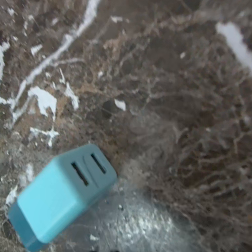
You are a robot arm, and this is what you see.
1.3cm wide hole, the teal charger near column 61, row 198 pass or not no
